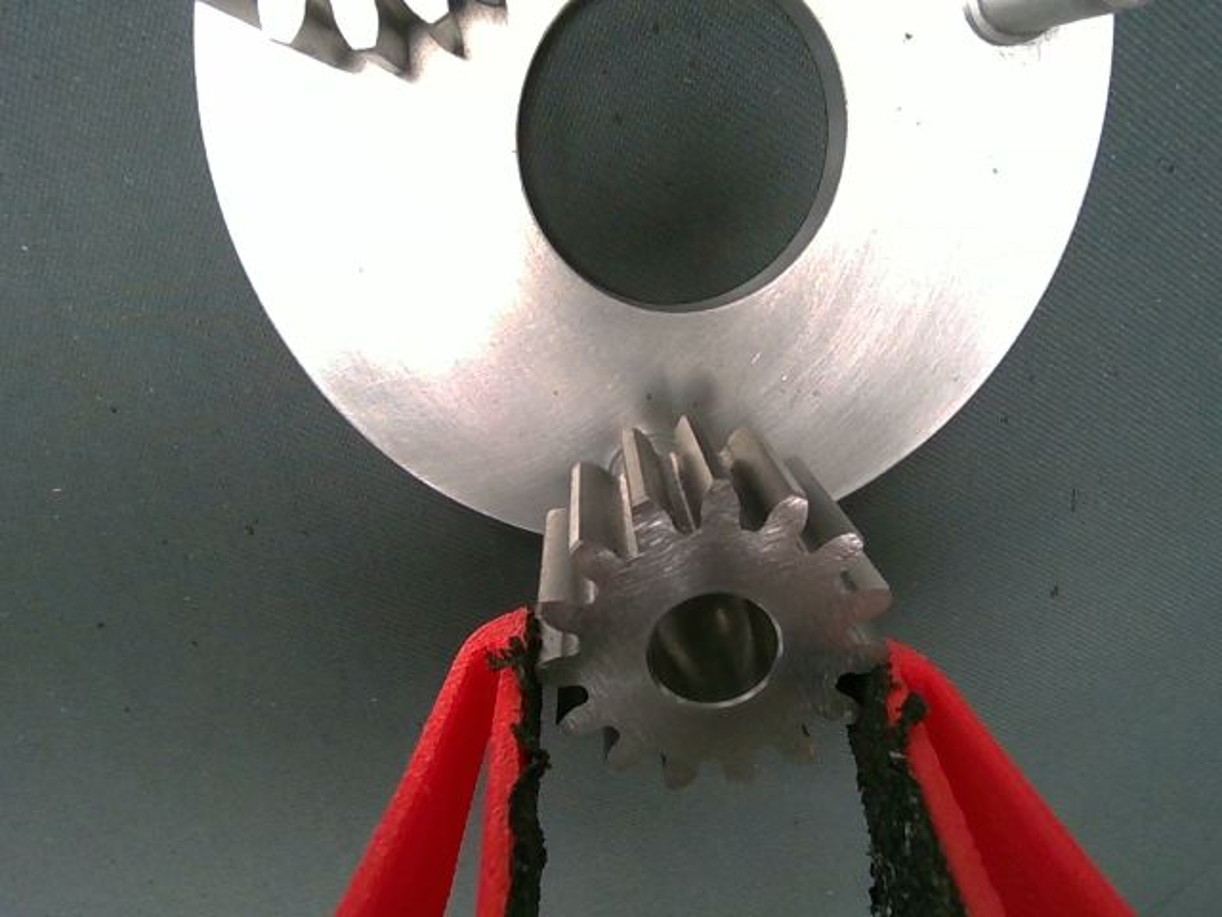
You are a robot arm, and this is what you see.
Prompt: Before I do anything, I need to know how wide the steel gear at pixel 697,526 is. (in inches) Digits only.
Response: 1.5

